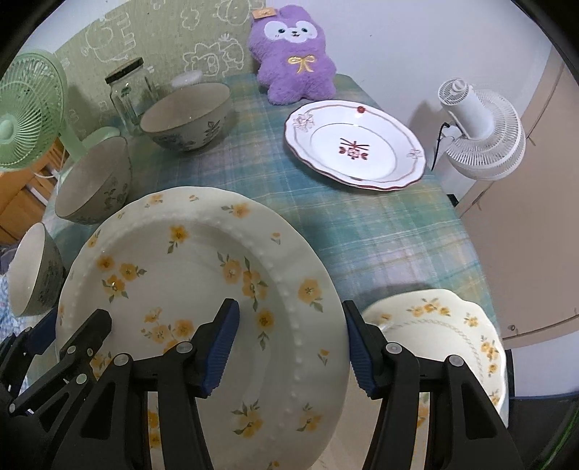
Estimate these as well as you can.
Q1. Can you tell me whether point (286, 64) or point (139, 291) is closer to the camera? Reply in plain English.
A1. Closer: point (139, 291)

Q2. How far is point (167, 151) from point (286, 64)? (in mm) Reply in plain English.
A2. I get 227 mm.

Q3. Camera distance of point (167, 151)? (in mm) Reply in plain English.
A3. It's 274 mm away.

